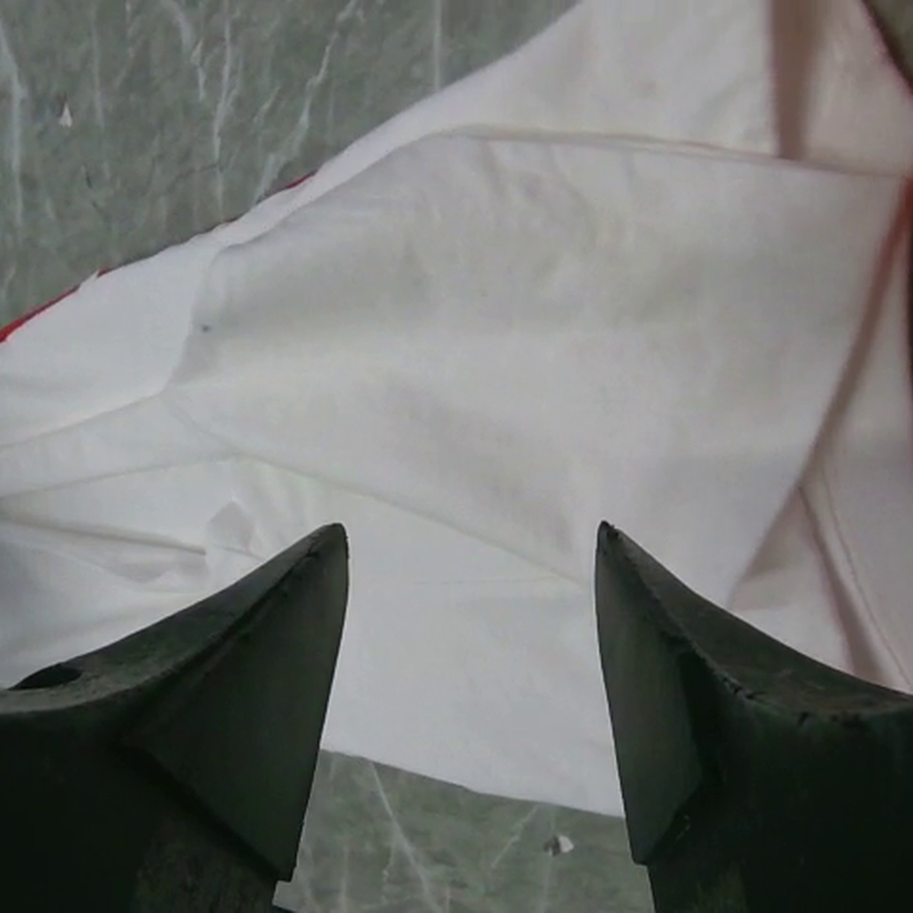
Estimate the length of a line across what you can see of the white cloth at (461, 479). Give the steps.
Actual size: about 23.7 cm
Endpoints: (340, 156), (584, 808)
Apparent size = sqrt((584 - 340)^2 + (808 - 156)^2) = 696 px
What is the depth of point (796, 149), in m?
0.18
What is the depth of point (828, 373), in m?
0.19
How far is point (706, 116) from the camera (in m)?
0.18
